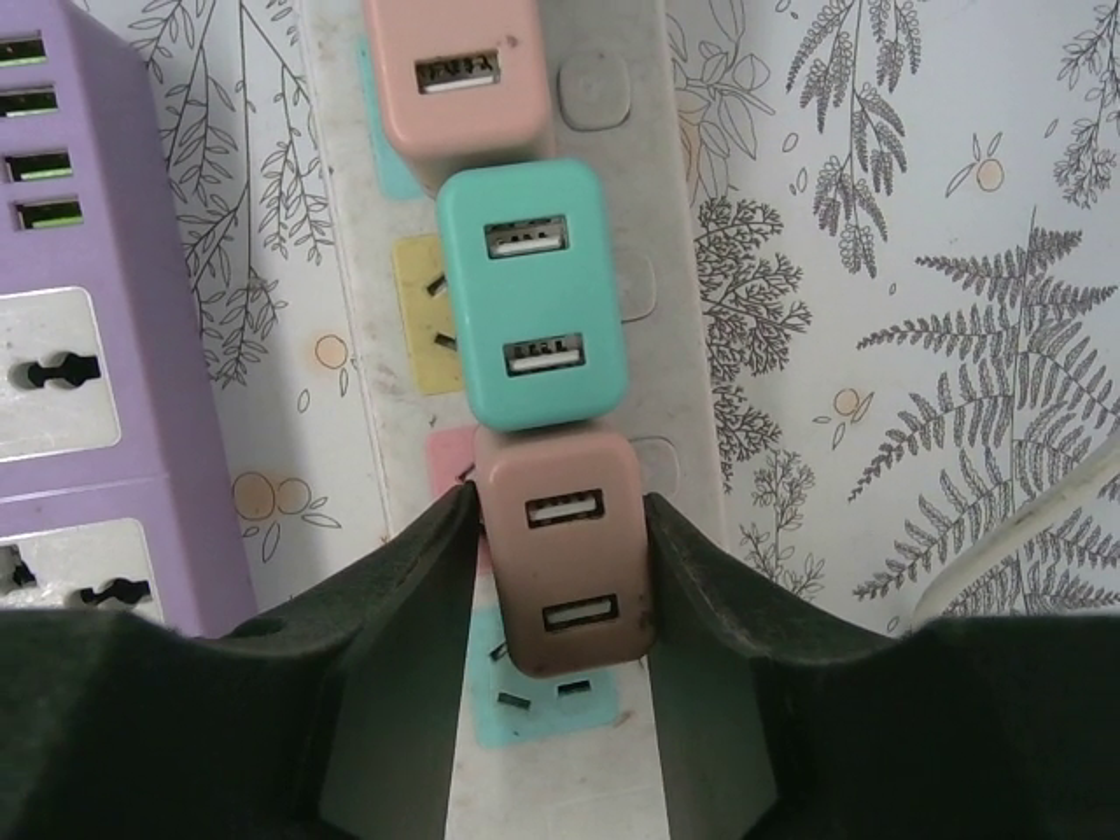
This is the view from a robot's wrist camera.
Looking at the brown plug, how wide is it? Report lengths in millimetres.
26 millimeters
Next: the purple power strip or the brown plug, which is closer to the camera?
The brown plug
Estimate the physical length of the brown plug from the picture. Report lengths in millimetres.
40 millimeters
